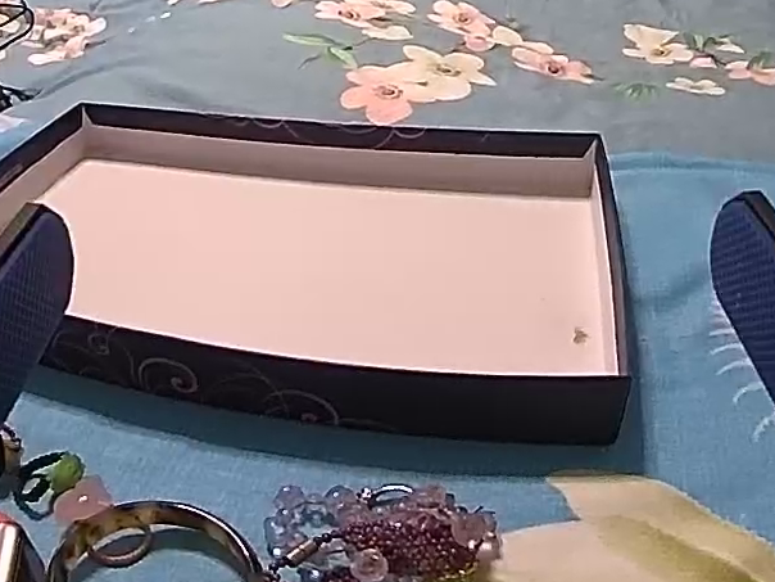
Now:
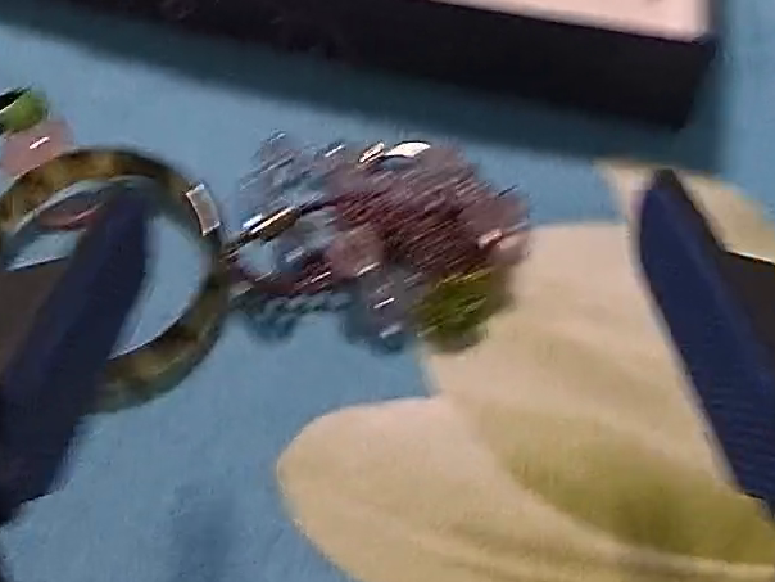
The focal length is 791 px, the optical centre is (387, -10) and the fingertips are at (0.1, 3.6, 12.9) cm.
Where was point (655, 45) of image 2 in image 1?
[583, 384]
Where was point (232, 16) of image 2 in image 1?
[235, 392]
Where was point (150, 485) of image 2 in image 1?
out of view
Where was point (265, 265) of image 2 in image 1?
out of view
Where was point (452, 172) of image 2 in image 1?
[434, 502]
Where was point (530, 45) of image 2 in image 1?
[481, 397]
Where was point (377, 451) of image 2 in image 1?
out of view
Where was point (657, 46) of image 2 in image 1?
[585, 384]
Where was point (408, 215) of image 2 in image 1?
[405, 536]
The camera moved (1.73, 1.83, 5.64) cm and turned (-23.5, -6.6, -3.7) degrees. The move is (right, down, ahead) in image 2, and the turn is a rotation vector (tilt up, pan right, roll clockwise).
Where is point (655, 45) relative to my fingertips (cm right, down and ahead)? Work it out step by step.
In image 1: (583, 384)
Lens distortion: too large to triangulate
Estimated depth ≈ 18.4 cm
Right of the camera ≈ 6.5 cm
Down from the camera ≈ 1.3 cm
From the fingertips = (right, down, depth) - fingertips = (6.5, 1.3, 18.4) - (0.1, 3.6, 12.9) = (6.4, -2.3, 5.5) cm
If I closed now, would that point be between the fingertips? no
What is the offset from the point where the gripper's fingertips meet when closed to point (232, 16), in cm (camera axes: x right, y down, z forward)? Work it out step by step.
In image 1: (235, 392)
Lens distortion: too large to triangulate
Estimated depth ≈ 22.2 cm
Right of the camera = (x - centre x) · depth / focal length = (232 - 387) · 22.2 / 791 = -4.4 cm
Down from the camera = (y - centre y) · depth / focal length = (16 - (-10)) · 22.2 / 791 = 0.7 cm
From the fingertips = (right, down, depth) - fingertips = (-4.4, 0.7, 22.2) - (0.1, 3.6, 12.9) = (-4.5, -2.9, 9.3) cm
If I closed now, would that point be between the fingertips? no
